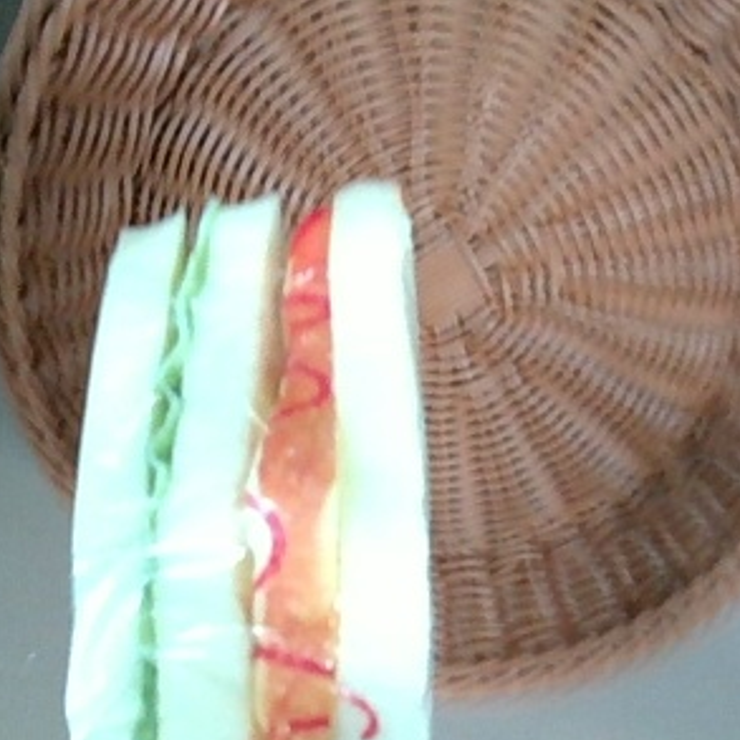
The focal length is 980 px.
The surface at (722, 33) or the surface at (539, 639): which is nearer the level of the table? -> The surface at (722, 33).
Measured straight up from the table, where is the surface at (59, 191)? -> 3.3 centimeters.
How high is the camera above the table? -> 35.9 centimeters.
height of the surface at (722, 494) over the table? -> 3.2 centimeters.
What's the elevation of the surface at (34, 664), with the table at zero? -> 0.0 centimeters.
